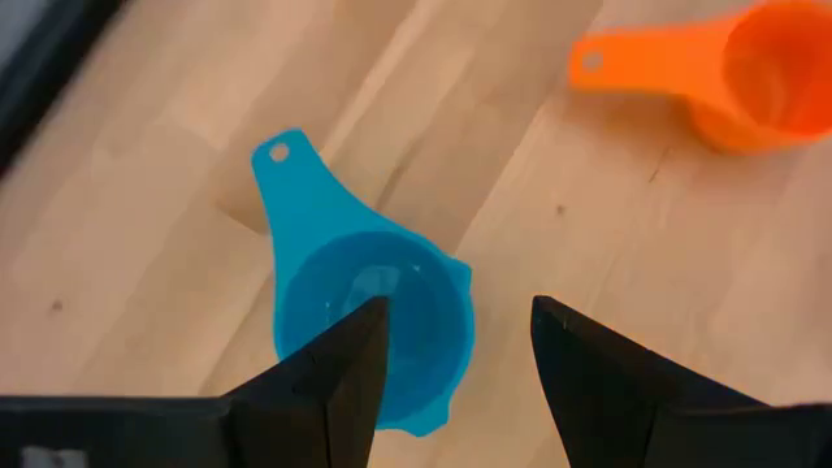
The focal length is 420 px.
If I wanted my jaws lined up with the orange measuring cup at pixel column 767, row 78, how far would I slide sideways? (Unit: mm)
right 177 millimetres
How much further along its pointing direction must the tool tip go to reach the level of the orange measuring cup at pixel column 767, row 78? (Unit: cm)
about 14.5 centimetres
